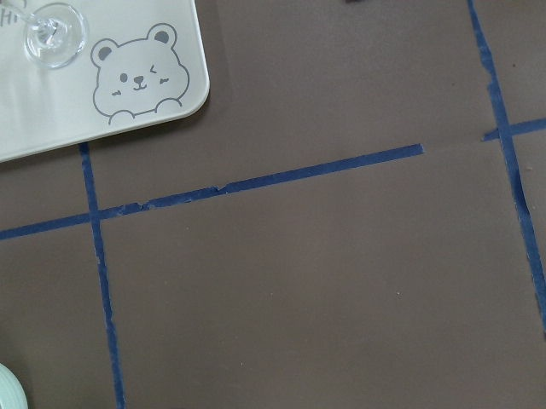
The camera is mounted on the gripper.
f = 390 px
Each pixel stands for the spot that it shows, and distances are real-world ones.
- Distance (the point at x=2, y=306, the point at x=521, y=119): 21.1in.
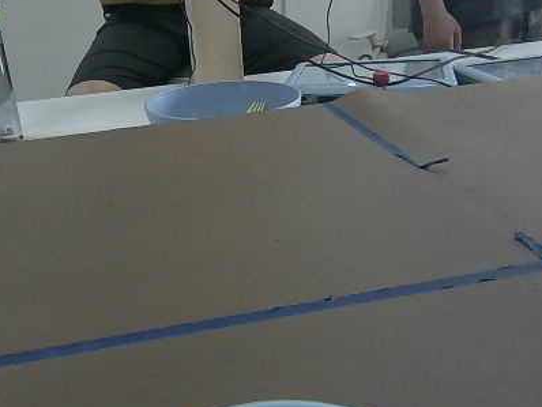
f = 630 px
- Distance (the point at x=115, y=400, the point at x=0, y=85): 31.7in.
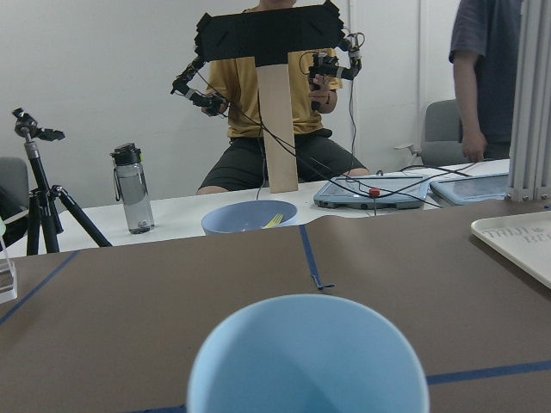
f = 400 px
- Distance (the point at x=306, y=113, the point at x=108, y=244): 39.3in.
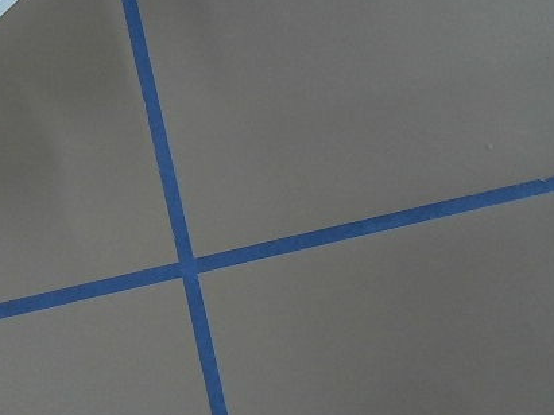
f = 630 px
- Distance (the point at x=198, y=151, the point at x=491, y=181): 7.5in.
